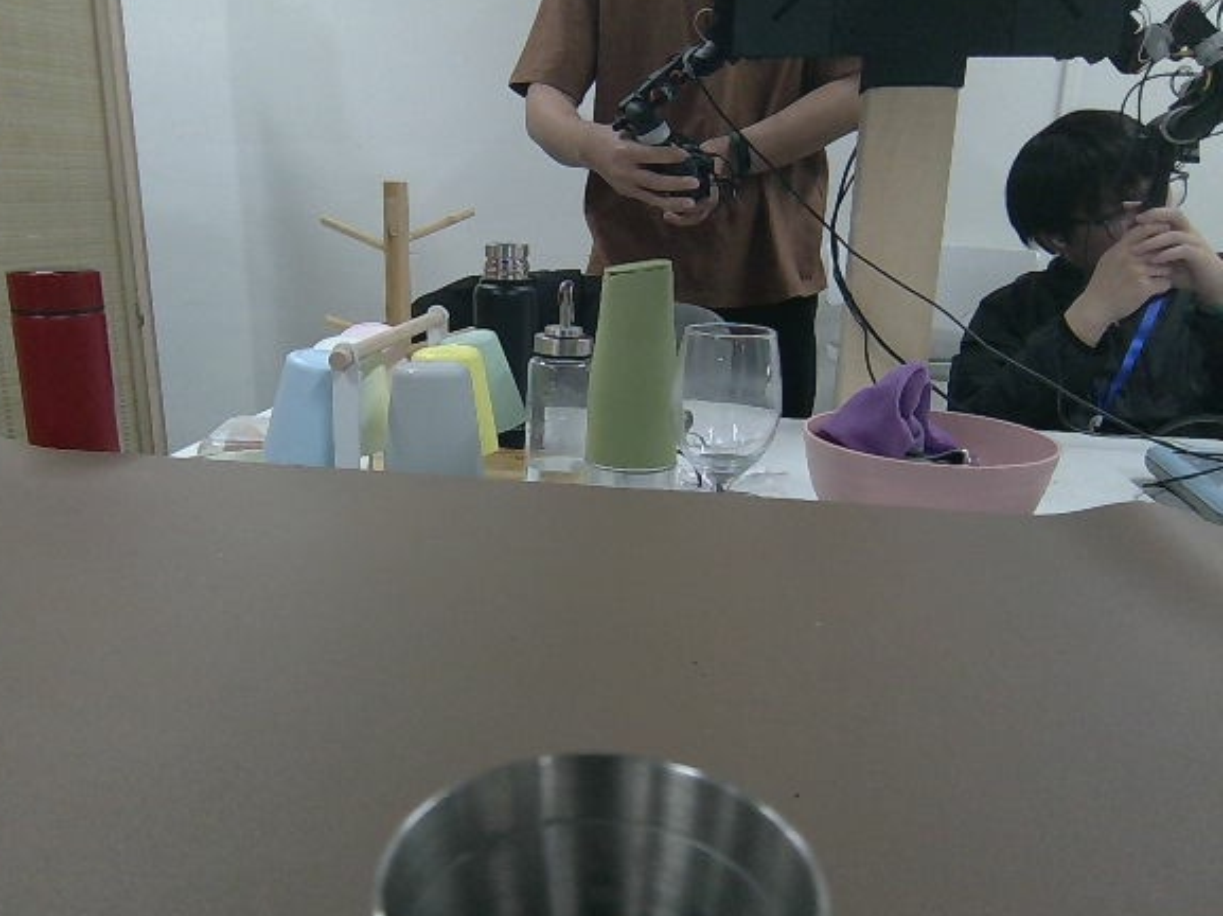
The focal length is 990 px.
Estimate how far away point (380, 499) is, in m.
0.597
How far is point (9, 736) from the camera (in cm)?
34.0
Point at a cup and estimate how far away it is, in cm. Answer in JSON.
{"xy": [617, 868], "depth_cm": 12.4}
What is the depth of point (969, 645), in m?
0.418
